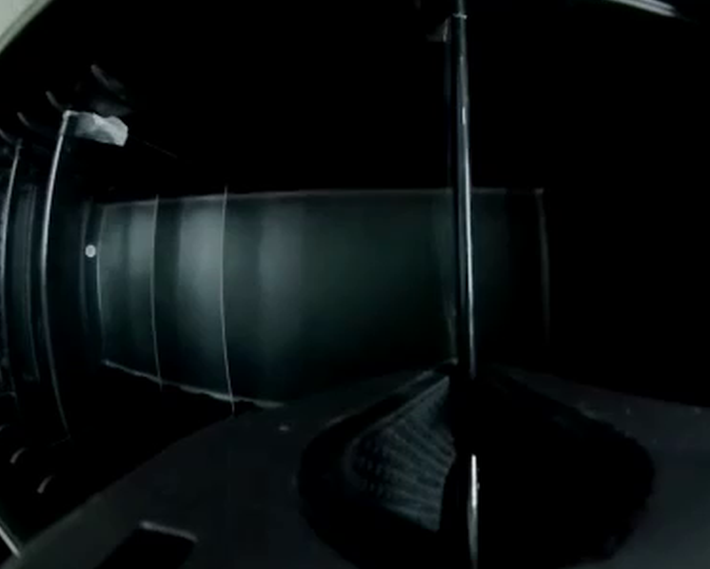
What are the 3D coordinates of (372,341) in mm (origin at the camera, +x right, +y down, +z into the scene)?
(18, 67, 345)

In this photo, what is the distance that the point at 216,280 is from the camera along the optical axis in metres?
0.398

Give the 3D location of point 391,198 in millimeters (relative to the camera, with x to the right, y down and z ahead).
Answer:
(39, -98, 323)

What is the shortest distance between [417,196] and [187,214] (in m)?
0.325

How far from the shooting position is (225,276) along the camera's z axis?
0.393 meters

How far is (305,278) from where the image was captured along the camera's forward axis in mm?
362

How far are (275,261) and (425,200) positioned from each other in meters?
0.198

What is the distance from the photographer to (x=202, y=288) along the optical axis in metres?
0.406

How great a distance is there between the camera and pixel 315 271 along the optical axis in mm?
357

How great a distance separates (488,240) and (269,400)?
1.123 feet

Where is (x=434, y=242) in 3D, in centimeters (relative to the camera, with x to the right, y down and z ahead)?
(8.8, -4.6, 31.3)

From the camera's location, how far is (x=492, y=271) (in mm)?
291

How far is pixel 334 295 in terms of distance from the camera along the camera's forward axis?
0.353m

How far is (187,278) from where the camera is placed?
0.413 m

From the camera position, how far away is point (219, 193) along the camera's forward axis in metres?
0.381
